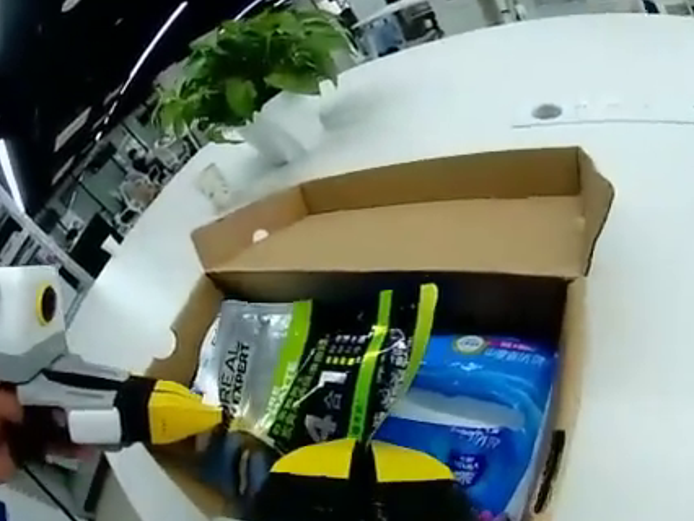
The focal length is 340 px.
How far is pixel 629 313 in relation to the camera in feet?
0.537

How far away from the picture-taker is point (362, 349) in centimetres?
13.1

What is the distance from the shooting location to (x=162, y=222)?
99.2cm

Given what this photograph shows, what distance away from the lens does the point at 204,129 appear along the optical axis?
59.8 cm

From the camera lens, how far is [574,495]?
0.390 ft

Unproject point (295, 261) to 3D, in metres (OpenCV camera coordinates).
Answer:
(-0.038, 0.001, 0.253)

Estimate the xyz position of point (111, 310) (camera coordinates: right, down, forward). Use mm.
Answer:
(-622, 121, 746)

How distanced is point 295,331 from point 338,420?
0.197 ft

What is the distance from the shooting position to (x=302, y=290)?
9.02 inches

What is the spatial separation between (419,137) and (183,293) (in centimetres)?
43.8

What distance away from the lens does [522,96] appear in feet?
1.292

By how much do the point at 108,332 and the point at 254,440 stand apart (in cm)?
70.9

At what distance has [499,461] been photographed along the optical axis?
0.111 meters

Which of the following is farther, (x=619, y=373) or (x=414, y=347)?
(x=619, y=373)

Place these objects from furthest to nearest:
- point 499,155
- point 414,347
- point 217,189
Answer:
1. point 217,189
2. point 499,155
3. point 414,347

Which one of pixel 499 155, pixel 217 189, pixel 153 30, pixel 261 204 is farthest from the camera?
pixel 153 30

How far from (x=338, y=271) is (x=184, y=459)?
16.1cm

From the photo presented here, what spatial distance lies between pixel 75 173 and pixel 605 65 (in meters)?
6.776

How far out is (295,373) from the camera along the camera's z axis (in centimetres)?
15.4

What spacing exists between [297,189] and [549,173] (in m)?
0.271

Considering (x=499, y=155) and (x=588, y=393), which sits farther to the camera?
(x=499, y=155)

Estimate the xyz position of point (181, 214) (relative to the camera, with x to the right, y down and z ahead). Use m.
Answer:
(-0.465, -0.134, 0.883)
